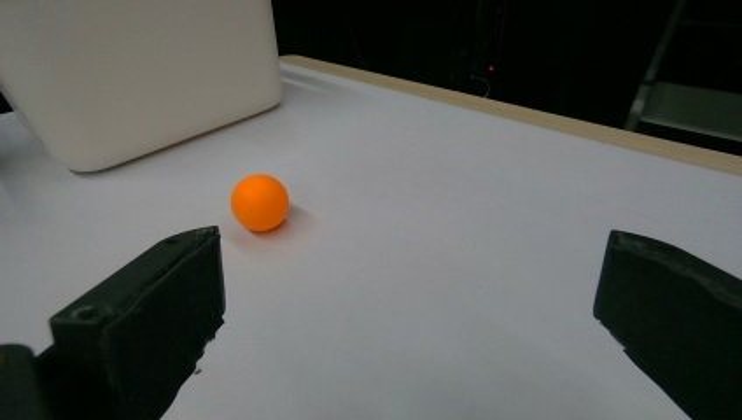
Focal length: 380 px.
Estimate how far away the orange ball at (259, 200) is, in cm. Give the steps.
Real span ≈ 3.9 cm
Opposite edges: (259, 174), (259, 230)
Span in the image = 230 - 174 = 56 px
Distance from the camera = focal length × real span / span in the image = 380 × 3.9 / 56 = 26.5 cm
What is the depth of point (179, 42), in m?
0.35
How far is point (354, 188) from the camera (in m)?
0.31
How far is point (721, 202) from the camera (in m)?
0.26
